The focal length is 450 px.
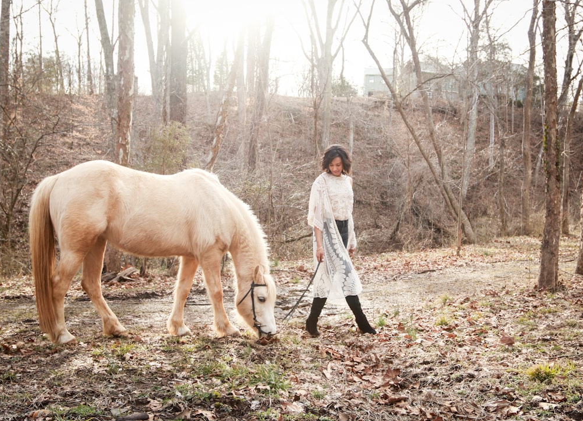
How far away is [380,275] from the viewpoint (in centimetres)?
1027

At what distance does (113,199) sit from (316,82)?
11895mm

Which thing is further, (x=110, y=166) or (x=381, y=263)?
(x=381, y=263)

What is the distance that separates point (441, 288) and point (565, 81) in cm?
1396

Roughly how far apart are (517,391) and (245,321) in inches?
110

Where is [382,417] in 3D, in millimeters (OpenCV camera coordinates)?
(654, 1490, 3225)

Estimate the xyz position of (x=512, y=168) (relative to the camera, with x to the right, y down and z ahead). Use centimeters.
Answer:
(1423, -268, 2884)

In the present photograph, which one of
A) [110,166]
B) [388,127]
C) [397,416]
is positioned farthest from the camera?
[388,127]

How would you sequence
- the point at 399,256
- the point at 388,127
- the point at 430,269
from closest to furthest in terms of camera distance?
the point at 430,269 < the point at 399,256 < the point at 388,127

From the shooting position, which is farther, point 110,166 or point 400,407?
point 110,166

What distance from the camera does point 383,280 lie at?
9.62 metres

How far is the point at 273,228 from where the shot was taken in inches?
542

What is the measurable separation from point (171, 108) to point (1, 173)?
4.85 metres

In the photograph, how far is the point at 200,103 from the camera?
3100 cm

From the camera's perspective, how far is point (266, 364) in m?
4.16

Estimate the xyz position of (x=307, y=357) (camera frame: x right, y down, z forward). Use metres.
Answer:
(0.16, 1.48, 4.49)

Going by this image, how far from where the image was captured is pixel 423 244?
56.2 feet

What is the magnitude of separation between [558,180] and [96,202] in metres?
6.30

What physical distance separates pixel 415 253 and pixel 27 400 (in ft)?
41.3

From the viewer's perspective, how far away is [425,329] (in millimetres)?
5384

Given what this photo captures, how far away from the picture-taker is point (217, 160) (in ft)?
70.0

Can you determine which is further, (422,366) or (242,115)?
(242,115)

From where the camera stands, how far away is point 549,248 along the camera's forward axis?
660 cm
